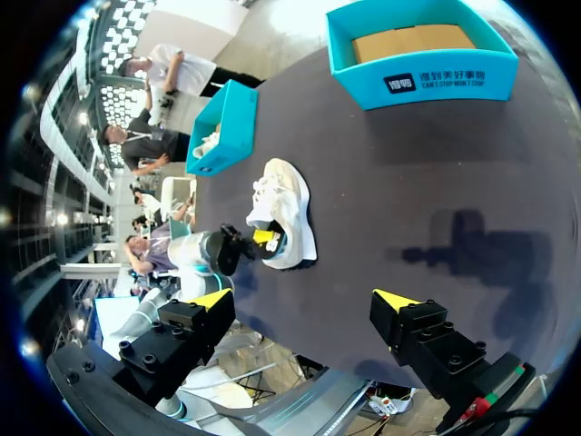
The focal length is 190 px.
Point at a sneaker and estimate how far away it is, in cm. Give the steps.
Position in the image: (281, 191)
Endpoints: (247, 217), (306, 210)
Size in the image = sqrt((306 - 247)**2 + (217 - 210)**2) = 59 px
Physical size ~ 13.6 cm
Distance from the camera = focal length * physical size / size in the image = 190 * 13.6 / 59 = 43.8 cm
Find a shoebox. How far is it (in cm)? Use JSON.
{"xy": [229, 113], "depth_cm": 54.0}
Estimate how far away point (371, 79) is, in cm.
25.8
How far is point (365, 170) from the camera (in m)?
0.377
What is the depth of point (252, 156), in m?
0.628
